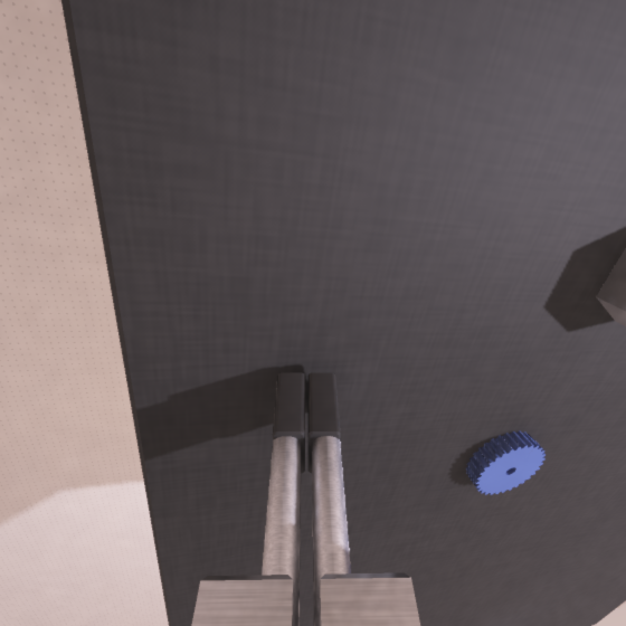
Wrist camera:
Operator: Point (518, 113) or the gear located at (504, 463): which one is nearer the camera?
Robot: point (518, 113)
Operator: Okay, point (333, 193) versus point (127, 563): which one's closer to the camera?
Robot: point (333, 193)
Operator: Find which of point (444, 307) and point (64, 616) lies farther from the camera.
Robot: point (64, 616)
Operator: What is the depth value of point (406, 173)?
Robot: approximately 9.0 cm
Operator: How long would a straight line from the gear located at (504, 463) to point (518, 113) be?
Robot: approximately 15.2 cm
